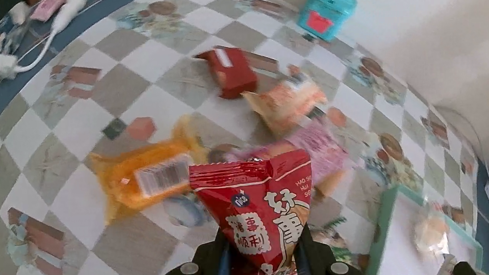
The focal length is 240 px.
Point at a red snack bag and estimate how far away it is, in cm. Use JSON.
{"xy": [258, 202], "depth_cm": 10.0}
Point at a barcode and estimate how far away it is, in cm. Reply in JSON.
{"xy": [154, 179], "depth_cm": 17.0}
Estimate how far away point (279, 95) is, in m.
0.238
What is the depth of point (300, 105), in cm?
25.2
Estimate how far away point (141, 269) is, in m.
0.173
